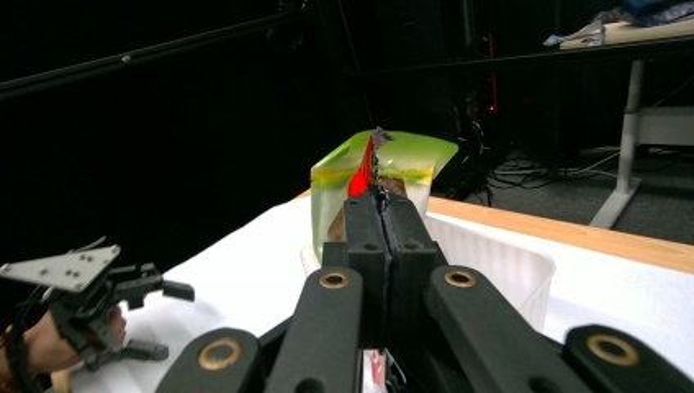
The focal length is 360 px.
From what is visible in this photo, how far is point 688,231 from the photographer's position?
1280mm

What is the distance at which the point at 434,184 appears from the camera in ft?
5.709

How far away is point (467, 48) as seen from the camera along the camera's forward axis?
1833 millimetres

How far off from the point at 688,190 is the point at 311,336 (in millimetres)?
2015

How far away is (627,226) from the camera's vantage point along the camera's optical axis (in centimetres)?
137.5

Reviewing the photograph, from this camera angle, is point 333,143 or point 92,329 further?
point 333,143

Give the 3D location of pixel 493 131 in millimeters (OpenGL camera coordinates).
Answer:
(844, 370, -2036)

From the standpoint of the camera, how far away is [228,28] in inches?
47.82

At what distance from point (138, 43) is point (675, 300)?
1.347 metres

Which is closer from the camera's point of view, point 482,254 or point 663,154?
point 482,254

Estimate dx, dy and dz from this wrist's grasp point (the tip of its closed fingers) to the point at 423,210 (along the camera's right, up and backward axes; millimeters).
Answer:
(75, -9, -278)

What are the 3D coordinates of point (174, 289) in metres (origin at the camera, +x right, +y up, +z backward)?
(-0.215, -0.116, -0.443)

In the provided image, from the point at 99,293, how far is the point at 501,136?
2122 millimetres

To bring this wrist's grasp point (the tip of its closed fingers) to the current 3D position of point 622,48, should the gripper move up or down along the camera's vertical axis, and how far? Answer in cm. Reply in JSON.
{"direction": "up", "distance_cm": 37.1}

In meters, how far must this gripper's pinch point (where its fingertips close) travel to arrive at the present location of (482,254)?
0.281

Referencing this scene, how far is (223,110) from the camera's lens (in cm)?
131.3

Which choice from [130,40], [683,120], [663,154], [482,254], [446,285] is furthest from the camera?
[663,154]

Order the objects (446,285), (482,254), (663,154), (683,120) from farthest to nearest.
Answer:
(663,154) → (683,120) → (482,254) → (446,285)

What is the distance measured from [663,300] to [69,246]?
1.335 metres

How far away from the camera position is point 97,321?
1.244ft

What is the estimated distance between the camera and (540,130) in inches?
70.52

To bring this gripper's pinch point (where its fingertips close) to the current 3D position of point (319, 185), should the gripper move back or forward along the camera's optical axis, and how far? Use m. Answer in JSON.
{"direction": "forward", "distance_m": 0.245}

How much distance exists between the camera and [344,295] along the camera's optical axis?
65 millimetres

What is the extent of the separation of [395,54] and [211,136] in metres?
0.872

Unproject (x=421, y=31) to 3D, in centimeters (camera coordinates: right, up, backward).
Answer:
(31.6, 69.0, -148.9)

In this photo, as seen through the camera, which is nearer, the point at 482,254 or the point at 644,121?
the point at 482,254

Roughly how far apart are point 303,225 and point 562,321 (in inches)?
16.53
